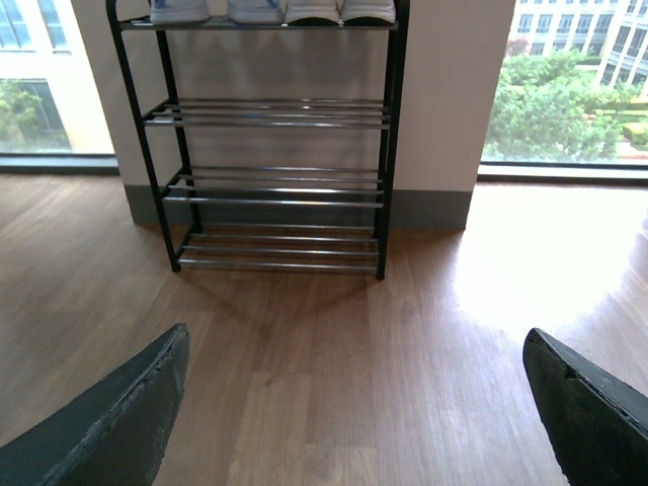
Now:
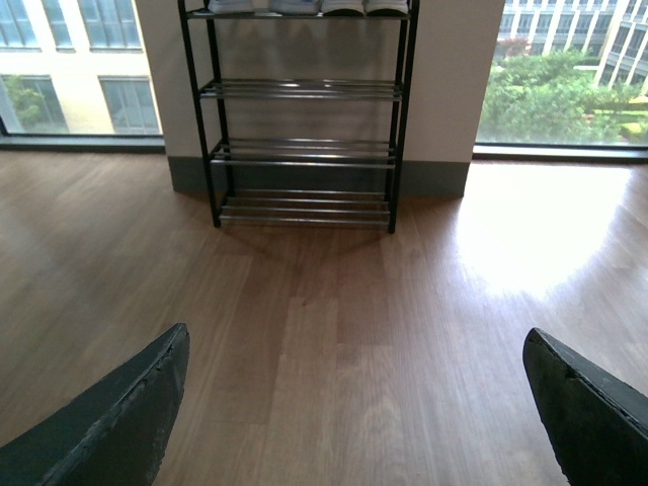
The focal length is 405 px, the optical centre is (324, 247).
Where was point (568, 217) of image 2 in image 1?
[568, 217]
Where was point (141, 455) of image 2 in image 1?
on the gripper
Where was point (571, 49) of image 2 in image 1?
[572, 48]
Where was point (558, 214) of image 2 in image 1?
[558, 214]
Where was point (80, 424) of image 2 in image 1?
on the gripper
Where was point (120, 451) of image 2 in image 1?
on the gripper
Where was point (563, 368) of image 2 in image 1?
on the gripper
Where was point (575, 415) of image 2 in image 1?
on the gripper
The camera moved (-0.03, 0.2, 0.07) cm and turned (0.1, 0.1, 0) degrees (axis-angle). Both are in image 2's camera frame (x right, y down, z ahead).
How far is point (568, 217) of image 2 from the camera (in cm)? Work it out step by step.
In image 1: (568, 217)
Lens distortion: small
With the camera's turn undone = (568, 217) rotated by (-0.1, -0.1, 0) degrees = (567, 218)
Shift in x = 567 − 568 = -1 px, too small to triangulate
Depth by eye ≈ 119.0 cm
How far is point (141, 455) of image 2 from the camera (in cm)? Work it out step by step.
In image 1: it moves with the camera, so can't triangulate
Depth by eye ≈ 7.8 cm
